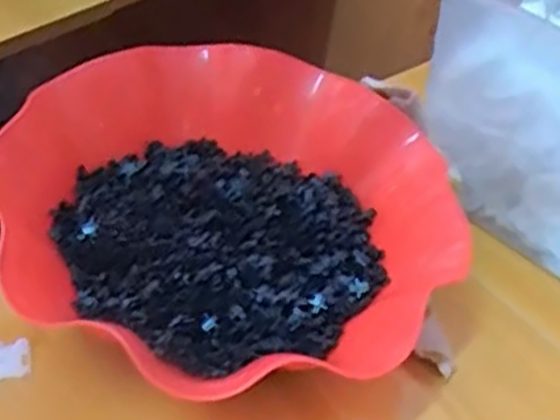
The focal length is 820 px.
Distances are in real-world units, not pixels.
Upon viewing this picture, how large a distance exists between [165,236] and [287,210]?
0.227 ft

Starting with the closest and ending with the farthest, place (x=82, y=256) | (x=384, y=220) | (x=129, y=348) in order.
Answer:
(x=129, y=348), (x=82, y=256), (x=384, y=220)

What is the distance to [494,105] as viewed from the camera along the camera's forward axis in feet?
1.408

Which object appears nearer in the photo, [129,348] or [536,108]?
[129,348]

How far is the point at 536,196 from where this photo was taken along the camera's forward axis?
440mm

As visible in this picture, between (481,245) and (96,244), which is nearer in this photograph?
(96,244)

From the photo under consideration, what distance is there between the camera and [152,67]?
42.9cm

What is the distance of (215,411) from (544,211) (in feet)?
0.688

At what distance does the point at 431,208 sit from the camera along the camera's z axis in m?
0.406

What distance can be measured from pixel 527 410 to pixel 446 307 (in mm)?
64

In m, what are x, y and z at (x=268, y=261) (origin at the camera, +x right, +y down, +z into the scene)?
(-0.006, 0.026, 0.415)

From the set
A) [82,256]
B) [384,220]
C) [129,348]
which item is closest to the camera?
[129,348]

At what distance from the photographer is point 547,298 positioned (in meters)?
0.451

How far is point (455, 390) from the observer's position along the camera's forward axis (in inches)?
15.78

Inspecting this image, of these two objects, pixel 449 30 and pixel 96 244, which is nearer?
pixel 96 244

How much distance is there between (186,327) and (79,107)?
12.7 cm

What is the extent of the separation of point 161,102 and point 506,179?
0.638ft

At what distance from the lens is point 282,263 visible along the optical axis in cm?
41.6

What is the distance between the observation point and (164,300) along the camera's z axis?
1.251ft

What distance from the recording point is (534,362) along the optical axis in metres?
0.420

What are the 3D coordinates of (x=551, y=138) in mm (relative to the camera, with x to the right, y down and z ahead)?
(138, -36, 421)

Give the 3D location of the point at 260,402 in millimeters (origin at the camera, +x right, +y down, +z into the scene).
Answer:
(-9, 89, 377)

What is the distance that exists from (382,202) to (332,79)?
71 mm
